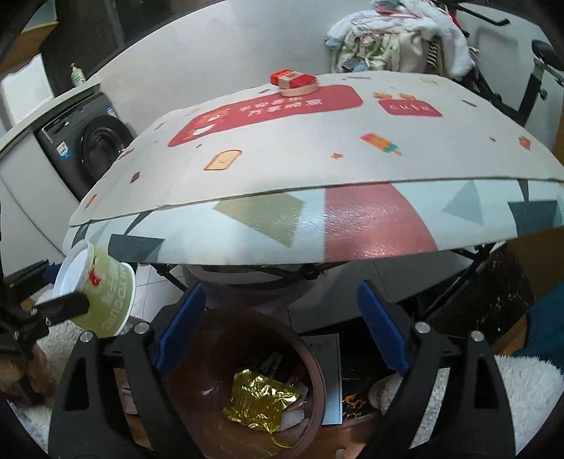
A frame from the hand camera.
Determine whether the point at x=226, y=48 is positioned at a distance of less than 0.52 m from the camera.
No
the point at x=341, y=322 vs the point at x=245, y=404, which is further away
The point at x=341, y=322
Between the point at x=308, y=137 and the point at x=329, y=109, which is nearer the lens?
The point at x=308, y=137
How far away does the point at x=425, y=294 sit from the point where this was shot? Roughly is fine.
About 0.54 m
